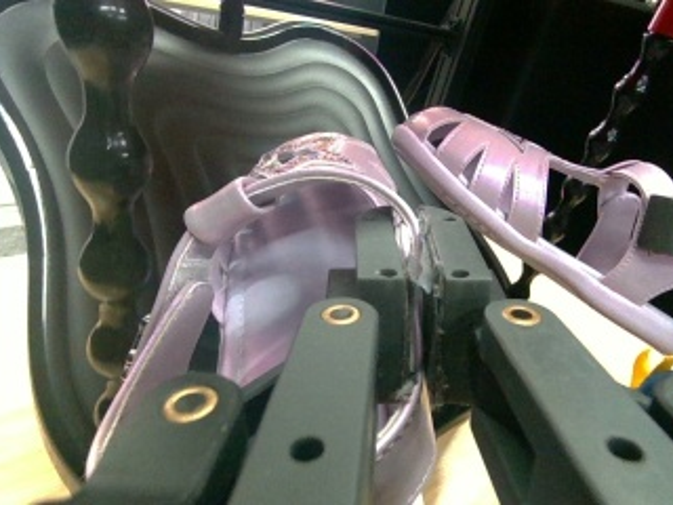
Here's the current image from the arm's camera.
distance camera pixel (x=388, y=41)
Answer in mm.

1315 millimetres

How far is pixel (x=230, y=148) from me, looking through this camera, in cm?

28 centimetres

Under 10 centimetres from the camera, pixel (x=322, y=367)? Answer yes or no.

yes

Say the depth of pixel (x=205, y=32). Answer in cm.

30 centimetres

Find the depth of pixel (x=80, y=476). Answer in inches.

7 inches

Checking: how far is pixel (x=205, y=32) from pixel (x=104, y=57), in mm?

238 millimetres

